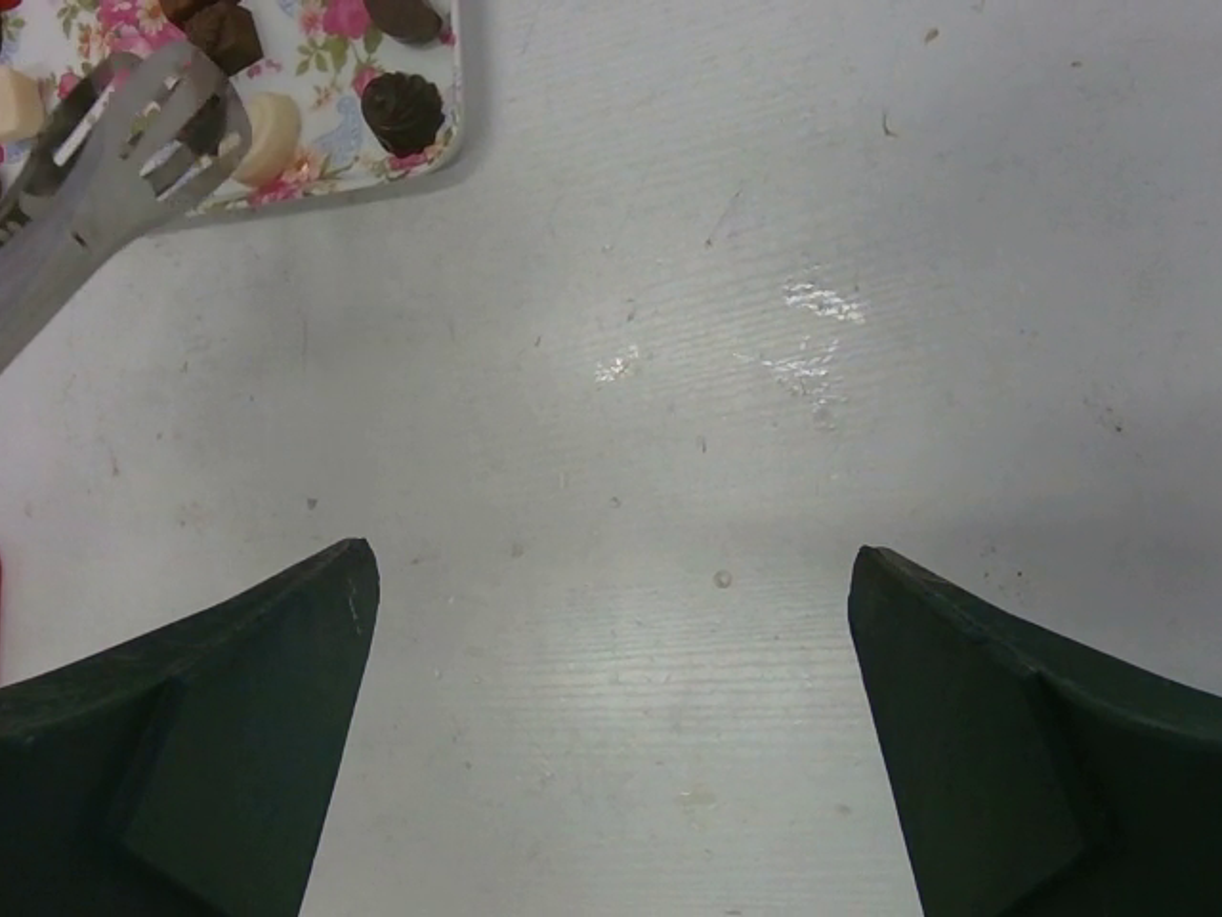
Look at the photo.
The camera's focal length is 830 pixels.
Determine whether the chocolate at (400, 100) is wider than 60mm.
no
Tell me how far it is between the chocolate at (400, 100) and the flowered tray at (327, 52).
It's about 49mm.
